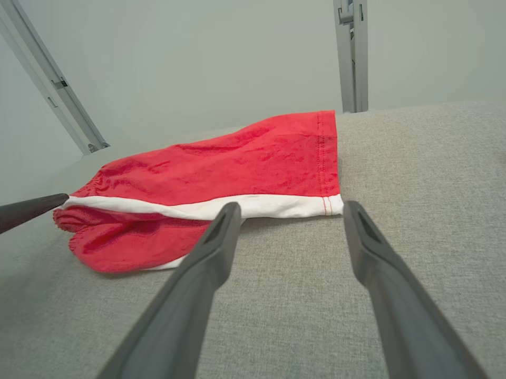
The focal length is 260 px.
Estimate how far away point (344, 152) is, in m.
0.318
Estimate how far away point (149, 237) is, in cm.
24.4
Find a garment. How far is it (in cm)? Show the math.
Position in the image: (224, 162)
Edges: (73, 233), (338, 161)
Apparent size = sqrt((338 - 73)^2 + (233 - 161)^2) = 275 px
Physical size ≈ 27.9 cm
Distance = focal length * physical size / apparent size = 260 * 27.9 / 275 = 26.4 cm
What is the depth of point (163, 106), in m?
0.907
